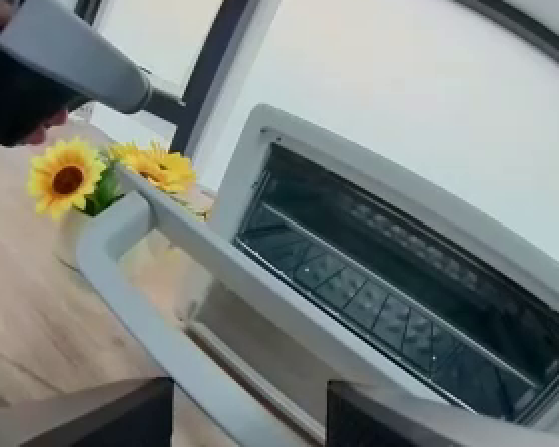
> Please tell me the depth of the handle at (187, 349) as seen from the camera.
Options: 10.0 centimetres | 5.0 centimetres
10.0 centimetres
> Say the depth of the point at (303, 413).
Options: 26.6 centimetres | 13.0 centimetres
26.6 centimetres
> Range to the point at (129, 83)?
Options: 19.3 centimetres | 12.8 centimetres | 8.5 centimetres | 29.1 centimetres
12.8 centimetres
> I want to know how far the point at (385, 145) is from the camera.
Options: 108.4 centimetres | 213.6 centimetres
108.4 centimetres
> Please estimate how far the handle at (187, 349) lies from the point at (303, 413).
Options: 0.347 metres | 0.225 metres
0.225 metres
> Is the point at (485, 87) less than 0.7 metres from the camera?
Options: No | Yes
No
